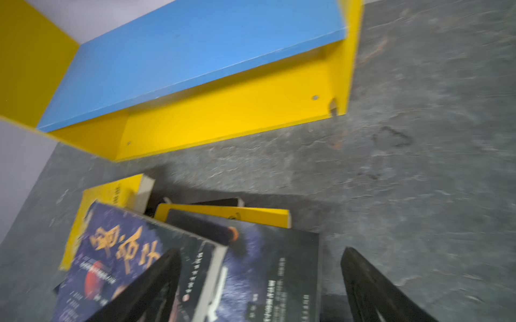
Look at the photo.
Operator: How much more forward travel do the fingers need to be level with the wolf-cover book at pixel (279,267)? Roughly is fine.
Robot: 6 cm
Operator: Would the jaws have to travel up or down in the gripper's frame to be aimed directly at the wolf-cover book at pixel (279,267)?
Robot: down
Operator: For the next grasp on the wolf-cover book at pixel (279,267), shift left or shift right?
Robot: right
